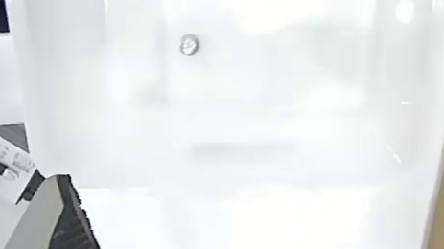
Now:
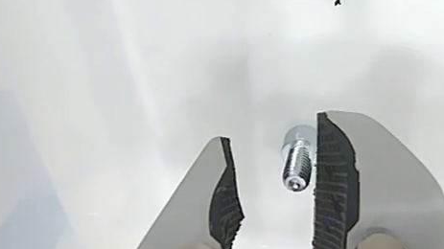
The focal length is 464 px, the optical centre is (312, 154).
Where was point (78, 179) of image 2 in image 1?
[58, 75]
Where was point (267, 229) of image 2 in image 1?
[170, 102]
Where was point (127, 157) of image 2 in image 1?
[92, 58]
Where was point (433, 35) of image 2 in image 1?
out of view
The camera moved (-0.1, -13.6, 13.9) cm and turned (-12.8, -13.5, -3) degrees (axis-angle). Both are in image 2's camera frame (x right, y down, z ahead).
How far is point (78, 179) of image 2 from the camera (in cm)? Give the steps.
Match in image 1: (58, 75)
Lens distortion: small
Corrected for the turn = (58, 75) rotated by (12.8, 13.5, 3) degrees = (182, -35)
Disparity in y = -35 - 179 = -214 px
Pixels from centre = -35 - 154 = -189 px
Depth = (focal length * move down - pixels from centre * move ahead) / disparity = (464 * (-13.6) - (-189) * 13.9) / (-214) = (-6310.4 - (-2627.1)) / (-214) = -3683.3 / (-214) = 17.2 cm
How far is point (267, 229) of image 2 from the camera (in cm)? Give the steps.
Match in image 1: (170, 102)
Lens distortion: small
Corrected for the turn = (170, 102) rotated by (12.8, 13.5, 3) degrees = (285, -8)
Disparity in y = -8 - 229 = -237 px
Pixels from centre = -8 - 154 = -162 px
Depth = (focal length * move down - pixels from centre * move ahead) / disparity = (464 * (-13.6) - (-162) * 13.9) / (-237) = (-6310.4 - (-2251.8)) / (-237) = -4058.6 / (-237) = 17.1 cm
